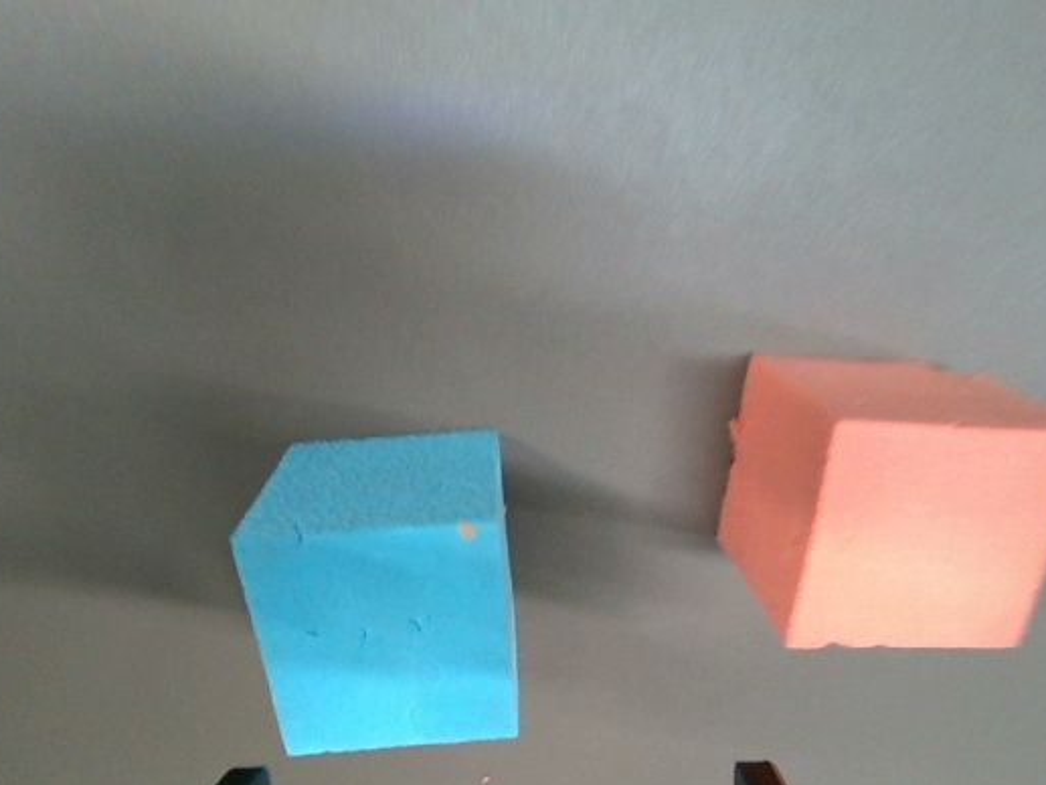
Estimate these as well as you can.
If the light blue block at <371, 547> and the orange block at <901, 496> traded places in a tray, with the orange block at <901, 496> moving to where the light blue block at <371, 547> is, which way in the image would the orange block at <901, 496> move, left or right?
Left.
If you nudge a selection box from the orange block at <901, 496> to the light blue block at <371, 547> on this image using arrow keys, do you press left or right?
Left.
